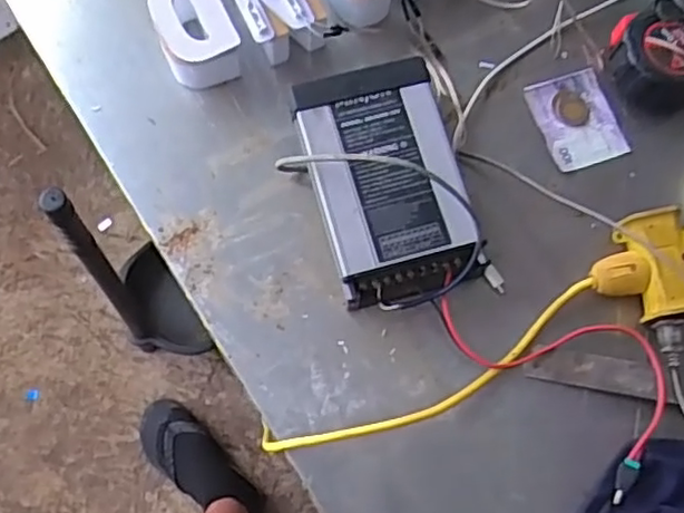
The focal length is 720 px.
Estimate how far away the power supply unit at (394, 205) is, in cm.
56.6
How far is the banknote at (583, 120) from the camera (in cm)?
62.0
